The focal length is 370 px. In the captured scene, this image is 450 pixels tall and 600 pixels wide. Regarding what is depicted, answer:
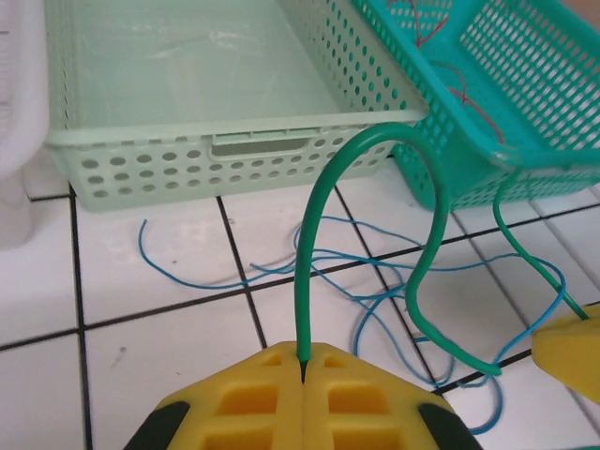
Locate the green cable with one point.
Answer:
(319, 207)

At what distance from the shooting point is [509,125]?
432 millimetres

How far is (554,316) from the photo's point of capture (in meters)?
0.292

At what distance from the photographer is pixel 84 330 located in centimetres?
21.2

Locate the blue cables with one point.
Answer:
(375, 282)

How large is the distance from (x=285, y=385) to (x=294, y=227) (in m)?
0.217

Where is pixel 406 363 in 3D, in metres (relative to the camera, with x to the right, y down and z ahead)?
(0.071, 0.090, 0.243)

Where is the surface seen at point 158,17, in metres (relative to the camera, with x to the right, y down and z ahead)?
(-0.151, -0.227, 0.397)

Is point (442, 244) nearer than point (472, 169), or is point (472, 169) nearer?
point (472, 169)

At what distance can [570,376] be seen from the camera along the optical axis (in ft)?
0.507

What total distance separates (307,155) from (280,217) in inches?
2.06

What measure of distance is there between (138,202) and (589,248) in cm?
39.9

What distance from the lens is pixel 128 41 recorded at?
36.3 centimetres

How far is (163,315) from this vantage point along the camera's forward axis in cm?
22.7

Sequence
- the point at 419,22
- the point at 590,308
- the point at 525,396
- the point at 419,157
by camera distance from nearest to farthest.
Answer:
the point at 590,308 < the point at 525,396 < the point at 419,157 < the point at 419,22

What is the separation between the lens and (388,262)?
0.287 meters

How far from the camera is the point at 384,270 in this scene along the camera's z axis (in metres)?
0.282

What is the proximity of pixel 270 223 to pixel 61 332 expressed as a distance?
0.149 m

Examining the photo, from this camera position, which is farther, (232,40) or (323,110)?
(232,40)
